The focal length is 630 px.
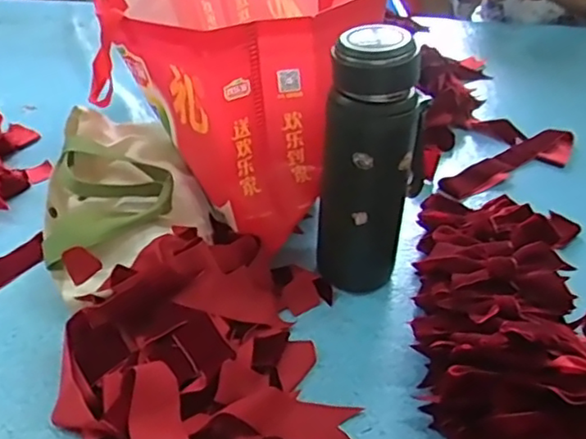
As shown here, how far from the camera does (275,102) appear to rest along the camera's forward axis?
0.599 metres

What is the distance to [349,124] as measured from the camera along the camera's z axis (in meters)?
0.533

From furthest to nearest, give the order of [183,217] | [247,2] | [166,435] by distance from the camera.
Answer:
1. [247,2]
2. [183,217]
3. [166,435]

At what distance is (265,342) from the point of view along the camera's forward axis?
556mm

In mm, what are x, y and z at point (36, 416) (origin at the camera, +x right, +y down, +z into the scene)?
(-211, 162, 519)

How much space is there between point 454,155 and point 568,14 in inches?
27.98

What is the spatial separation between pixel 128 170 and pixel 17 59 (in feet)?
1.890

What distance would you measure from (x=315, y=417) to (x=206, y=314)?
0.131m

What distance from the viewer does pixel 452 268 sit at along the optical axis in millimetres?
562

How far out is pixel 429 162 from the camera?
31.78 inches

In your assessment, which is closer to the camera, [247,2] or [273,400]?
[273,400]

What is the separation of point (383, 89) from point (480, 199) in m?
0.286

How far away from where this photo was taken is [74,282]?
596 millimetres

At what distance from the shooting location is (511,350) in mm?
482

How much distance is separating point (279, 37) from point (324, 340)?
11.07 inches

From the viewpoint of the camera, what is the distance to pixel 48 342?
1.920 feet

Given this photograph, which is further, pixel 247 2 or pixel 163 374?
pixel 247 2

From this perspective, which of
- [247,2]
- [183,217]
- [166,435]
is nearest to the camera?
[166,435]

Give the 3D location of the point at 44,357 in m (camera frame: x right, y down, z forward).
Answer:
(-0.225, 0.125, 0.571)

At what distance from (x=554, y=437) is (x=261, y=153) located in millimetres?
359

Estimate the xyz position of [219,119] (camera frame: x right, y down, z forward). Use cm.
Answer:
(-6.9, -9.3, 58.4)

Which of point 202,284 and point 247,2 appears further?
point 247,2

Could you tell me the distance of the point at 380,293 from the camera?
24.90 inches
